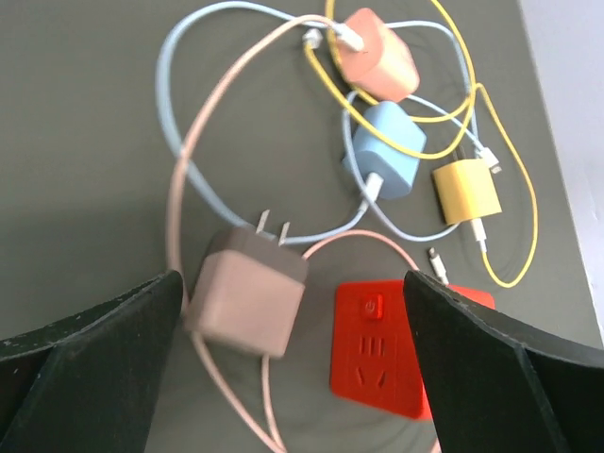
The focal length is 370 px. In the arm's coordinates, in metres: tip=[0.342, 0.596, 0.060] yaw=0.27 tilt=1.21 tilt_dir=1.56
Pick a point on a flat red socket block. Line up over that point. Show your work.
Flat red socket block: pixel (396, 344)
Spot straight below the gripper: (283, 281)
Error right in the image ≈ 0.050 m
Error up in the image ≈ -0.026 m
Image right, in the arm's axes = (cos(yaw), sin(yaw)) = (cos(0.27), sin(0.27)) = (0.964, 0.267)
Image up, in the arm's axes = (-sin(yaw), cos(yaw)) = (-0.267, 0.964)
Move = error right * image right + error up * image up = 0.050 * (0.964, 0.267) + (-0.026) * (-0.267, 0.964) = (0.055, -0.012) m
New position = tip + move = (0.342, 0.596) + (0.055, -0.012) = (0.397, 0.584) m
Distance to move = sqrt(0.055^2 + (-0.012)^2) = 0.056 m
Lined up before moving (within 0.02 m)? 0.056 >= 0.02, so no
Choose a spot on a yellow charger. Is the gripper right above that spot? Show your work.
Yellow charger: pixel (464, 192)
Spot straight below the gripper: (283, 281)
Error right in the image ≈ 0.150 m
Error up in the image ≈ 0.072 m
Image right, in the arm's axes = (cos(yaw), sin(yaw)) = (cos(0.27), sin(0.27)) = (0.964, 0.267)
Image up, in the arm's axes = (-sin(yaw), cos(yaw)) = (-0.267, 0.964)
Move = error right * image right + error up * image up = 0.150 * (0.964, 0.267) + 0.072 * (-0.267, 0.964) = (0.125, 0.109) m
New position = tip + move = (0.342, 0.596) + (0.125, 0.109) = (0.467, 0.705) m
Distance to move = sqrt(0.125^2 + 0.109^2) = 0.166 m
Lined up (within 0.02 m)? 0.166 >= 0.02, so no
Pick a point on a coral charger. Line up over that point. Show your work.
Coral charger: pixel (379, 56)
Spot straight below the gripper: (283, 281)
Error right in the image ≈ 0.051 m
Error up in the image ≈ 0.126 m
Image right, in the arm's axes = (cos(yaw), sin(yaw)) = (cos(0.27), sin(0.27)) = (0.964, 0.267)
Image up, in the arm's axes = (-sin(yaw), cos(yaw)) = (-0.267, 0.964)
Move = error right * image right + error up * image up = 0.051 * (0.964, 0.267) + 0.126 * (-0.267, 0.964) = (0.016, 0.135) m
New position = tip + move = (0.342, 0.596) + (0.016, 0.135) = (0.358, 0.731) m
Distance to move = sqrt(0.016^2 + 0.135^2) = 0.136 m
Lined up before moving (within 0.02 m)? 0.136 >= 0.02, so no
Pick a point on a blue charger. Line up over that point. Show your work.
Blue charger: pixel (386, 152)
Spot straight below the gripper: (283, 281)
Error right in the image ≈ 0.067 m
Error up in the image ≈ 0.077 m
Image right, in the arm's axes = (cos(yaw), sin(yaw)) = (cos(0.27), sin(0.27)) = (0.964, 0.267)
Image up, in the arm's axes = (-sin(yaw), cos(yaw)) = (-0.267, 0.964)
Move = error right * image right + error up * image up = 0.067 * (0.964, 0.267) + 0.077 * (-0.267, 0.964) = (0.044, 0.092) m
New position = tip + move = (0.342, 0.596) + (0.044, 0.092) = (0.386, 0.688) m
Distance to move = sqrt(0.044^2 + 0.092^2) = 0.102 m
Lined up before moving (within 0.02 m)? 0.102 >= 0.02, so no
